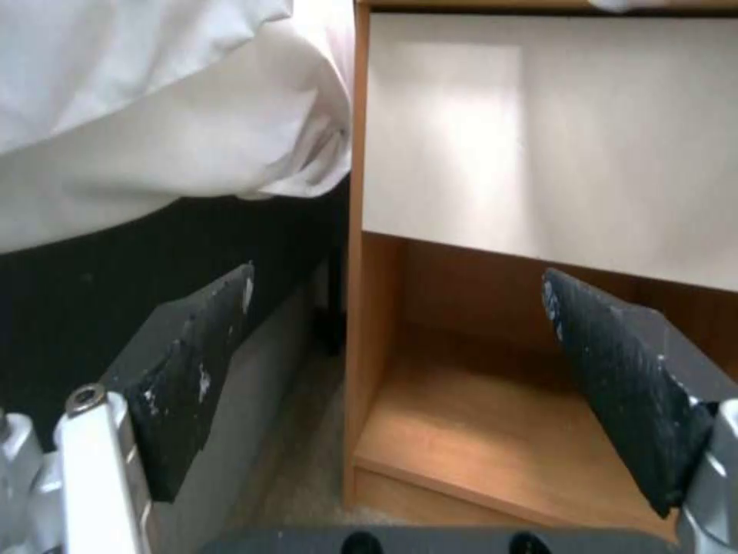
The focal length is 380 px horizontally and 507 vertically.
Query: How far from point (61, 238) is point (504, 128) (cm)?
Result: 29.0 centimeters
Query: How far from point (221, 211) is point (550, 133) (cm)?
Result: 26.8 centimeters
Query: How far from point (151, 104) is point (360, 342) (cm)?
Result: 25.4 centimeters
